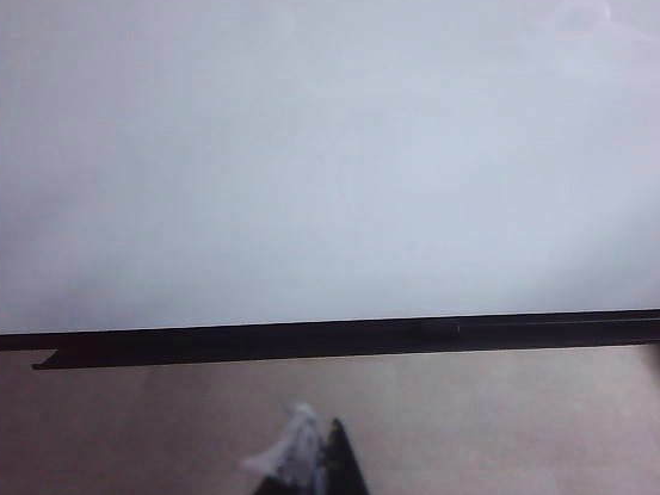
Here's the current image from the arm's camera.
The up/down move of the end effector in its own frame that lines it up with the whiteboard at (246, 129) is 0.049m down.
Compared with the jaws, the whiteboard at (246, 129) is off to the left.
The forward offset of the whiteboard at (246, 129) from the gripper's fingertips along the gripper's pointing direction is 0.305m.
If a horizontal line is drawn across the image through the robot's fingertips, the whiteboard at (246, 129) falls above it.
